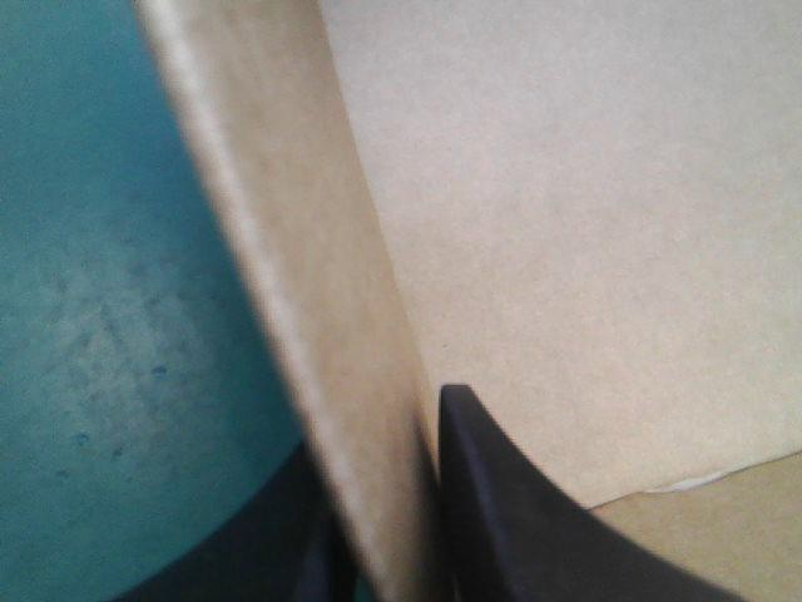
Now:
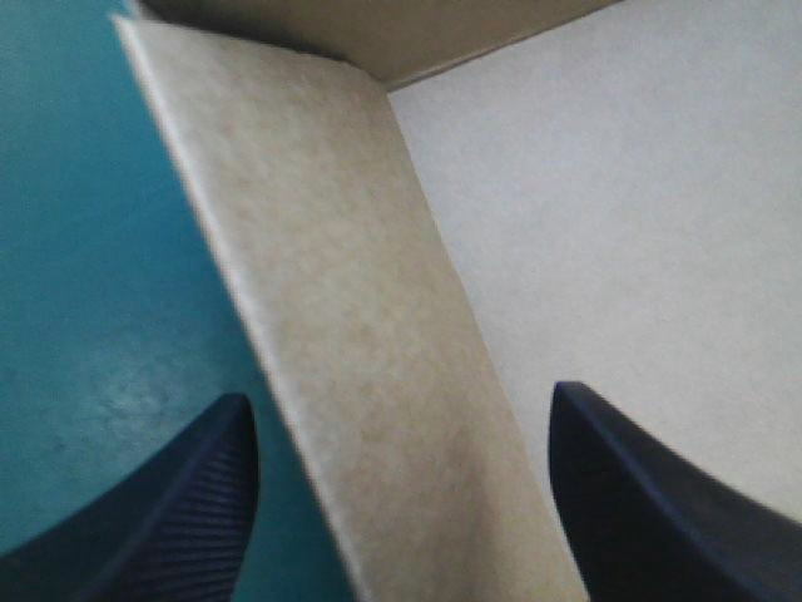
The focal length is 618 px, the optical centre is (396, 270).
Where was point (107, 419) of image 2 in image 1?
out of view
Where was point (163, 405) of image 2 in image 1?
[47, 297]
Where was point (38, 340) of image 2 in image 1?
out of view
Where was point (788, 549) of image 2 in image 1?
on the gripper
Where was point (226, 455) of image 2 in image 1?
on the gripper
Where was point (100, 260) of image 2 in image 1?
out of view
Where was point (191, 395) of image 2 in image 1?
[78, 283]
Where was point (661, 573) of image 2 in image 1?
on the gripper
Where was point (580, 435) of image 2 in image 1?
on the gripper
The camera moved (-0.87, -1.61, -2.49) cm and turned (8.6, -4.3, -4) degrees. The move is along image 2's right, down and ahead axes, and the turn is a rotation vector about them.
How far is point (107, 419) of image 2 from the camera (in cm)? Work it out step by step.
In image 1: out of view, so can't triangulate
Depth by eye ≈ 19.8 cm
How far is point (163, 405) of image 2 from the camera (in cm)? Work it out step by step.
In image 1: (47, 297)
Lens distortion: small
Without the rotation = (47, 297) rotated by (-8.6, 4.3, 4) degrees = (97, 366)
Shift in x = 97 - 163 = -66 px
Pixels from centre = 97 - 396 = -299 px
Depth = (focal length × move right - pixels from centre × move ahead) / shift = (618 × (-0.87) - (-299) × (-2.49)) / (-66) = (-537.66 - 744.51) / (-66) = -1282.17 / (-66) = 19.4 cm
